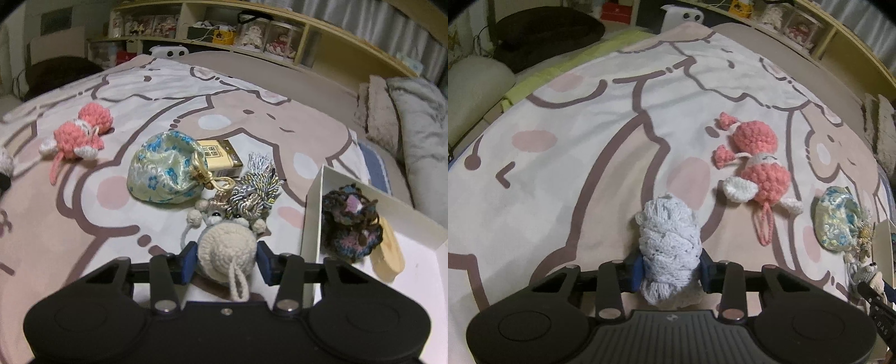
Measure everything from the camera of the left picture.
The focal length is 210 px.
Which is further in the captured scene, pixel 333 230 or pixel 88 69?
pixel 88 69

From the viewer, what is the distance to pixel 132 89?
388 mm

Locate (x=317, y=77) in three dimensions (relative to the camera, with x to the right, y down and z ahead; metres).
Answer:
(0.430, -0.566, 0.830)

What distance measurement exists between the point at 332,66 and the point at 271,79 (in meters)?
0.644

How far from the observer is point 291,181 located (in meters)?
0.283

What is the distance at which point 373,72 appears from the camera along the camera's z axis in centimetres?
83.9

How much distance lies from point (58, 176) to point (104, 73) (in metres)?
0.437

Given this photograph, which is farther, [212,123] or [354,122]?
[354,122]

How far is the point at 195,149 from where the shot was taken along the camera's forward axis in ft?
0.704

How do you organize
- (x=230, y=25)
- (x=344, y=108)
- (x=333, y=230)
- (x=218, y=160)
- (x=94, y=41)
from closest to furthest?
(x=333, y=230)
(x=218, y=160)
(x=344, y=108)
(x=230, y=25)
(x=94, y=41)

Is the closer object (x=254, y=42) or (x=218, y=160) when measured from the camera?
(x=218, y=160)

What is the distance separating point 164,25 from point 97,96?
111.3cm

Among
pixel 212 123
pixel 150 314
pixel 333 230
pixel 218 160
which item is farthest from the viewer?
pixel 212 123

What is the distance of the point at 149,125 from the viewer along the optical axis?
30.4cm

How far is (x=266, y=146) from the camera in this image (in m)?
0.328

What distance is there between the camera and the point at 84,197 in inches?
7.44

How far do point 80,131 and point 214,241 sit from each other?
22.3cm

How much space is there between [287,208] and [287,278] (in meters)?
0.184

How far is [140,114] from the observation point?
0.323 meters

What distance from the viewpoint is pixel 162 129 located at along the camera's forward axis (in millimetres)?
301

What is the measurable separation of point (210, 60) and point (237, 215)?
737 mm

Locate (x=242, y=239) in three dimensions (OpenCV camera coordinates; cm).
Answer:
(0.9, 2.8, 12.8)

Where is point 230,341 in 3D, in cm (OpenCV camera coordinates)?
(0.0, 3.6, 4.3)
